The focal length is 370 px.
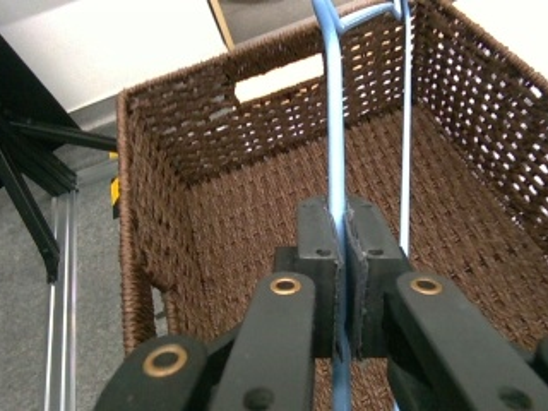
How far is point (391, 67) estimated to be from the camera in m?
0.33

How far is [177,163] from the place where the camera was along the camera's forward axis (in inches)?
13.81

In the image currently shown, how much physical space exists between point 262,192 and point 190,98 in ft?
0.34

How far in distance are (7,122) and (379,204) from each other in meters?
1.08

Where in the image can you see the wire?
(333, 129)

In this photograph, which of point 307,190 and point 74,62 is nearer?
point 307,190

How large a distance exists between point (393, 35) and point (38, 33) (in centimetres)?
126.7

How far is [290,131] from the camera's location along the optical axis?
14.13 inches

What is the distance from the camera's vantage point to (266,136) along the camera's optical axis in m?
0.36

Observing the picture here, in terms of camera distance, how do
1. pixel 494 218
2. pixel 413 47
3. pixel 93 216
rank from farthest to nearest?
pixel 93 216 → pixel 413 47 → pixel 494 218

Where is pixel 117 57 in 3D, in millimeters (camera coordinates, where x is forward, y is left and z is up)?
(1309, 541, 514)

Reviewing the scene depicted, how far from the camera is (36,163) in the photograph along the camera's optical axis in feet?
3.59

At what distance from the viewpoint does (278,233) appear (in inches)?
12.69

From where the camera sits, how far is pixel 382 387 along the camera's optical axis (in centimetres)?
23.9

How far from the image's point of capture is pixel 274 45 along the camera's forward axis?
290 millimetres

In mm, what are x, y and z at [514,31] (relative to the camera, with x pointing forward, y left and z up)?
(404, -275, 199)

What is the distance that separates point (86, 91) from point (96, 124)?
0.13 meters

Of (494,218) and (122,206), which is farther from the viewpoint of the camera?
(494,218)
